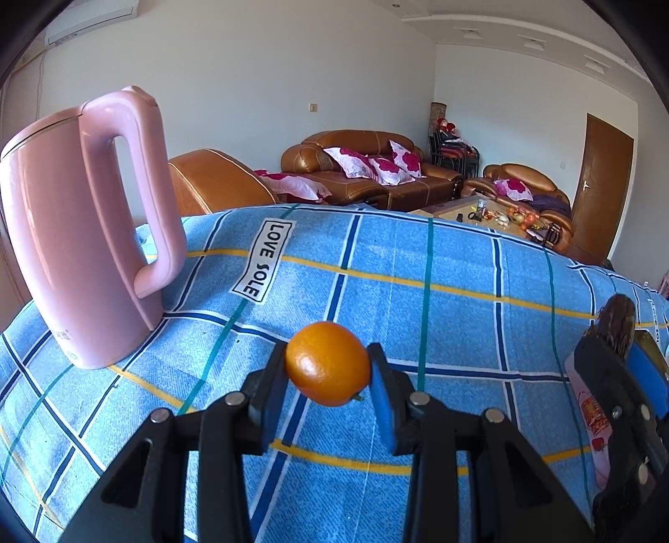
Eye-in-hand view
Horizontally, relative to the blue checked cloth seen at <502, 310>, is the orange seen at <328, 368> left or right in the picture?
A) right
B) left
Answer: B) left
Would you say the orange seen at <328, 368> is narrower than 0.01 m?
A) No
B) Yes
Answer: A) No
Depth check: is the orange seen at <328, 368> closer to or farther from the camera than the blue checked cloth seen at <502, 310> is? Pick closer or farther.
A) closer
B) farther
Answer: A) closer
